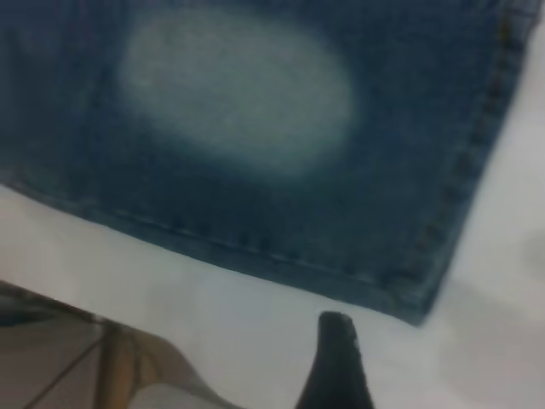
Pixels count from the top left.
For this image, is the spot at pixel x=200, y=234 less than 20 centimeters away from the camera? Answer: No.
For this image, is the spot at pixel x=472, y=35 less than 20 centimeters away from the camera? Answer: No.
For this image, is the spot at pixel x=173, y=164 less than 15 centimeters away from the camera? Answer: No.
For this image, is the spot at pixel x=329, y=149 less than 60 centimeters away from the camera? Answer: Yes.
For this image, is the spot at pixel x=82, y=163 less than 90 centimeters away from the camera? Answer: Yes.
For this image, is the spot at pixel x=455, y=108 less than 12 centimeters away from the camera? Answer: No.
